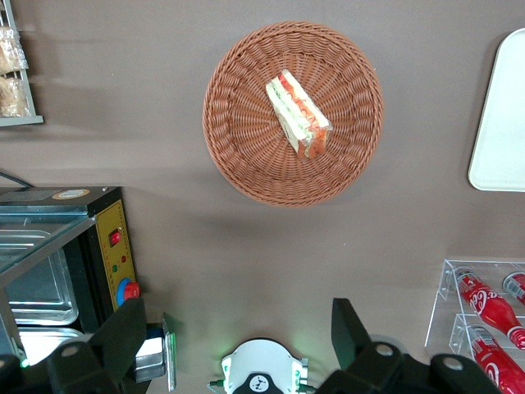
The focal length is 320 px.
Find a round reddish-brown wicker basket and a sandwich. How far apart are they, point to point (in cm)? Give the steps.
Round reddish-brown wicker basket: pixel (246, 140), depth ≈ 57.3 cm
Sandwich: pixel (296, 115), depth ≈ 46.8 cm
Difference across the image ≈ 8.1 cm
Depth difference = 57.3 − 46.8 = 10.5 cm
Straight-line distance = √(difference across the image² + depth difference²) = √(8.1² + 10.5²) = 13.3 cm
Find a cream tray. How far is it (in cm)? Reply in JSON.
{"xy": [502, 123], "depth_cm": 55.0}
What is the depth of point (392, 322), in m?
0.70
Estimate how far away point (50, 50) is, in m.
0.56
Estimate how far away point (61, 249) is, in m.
0.53
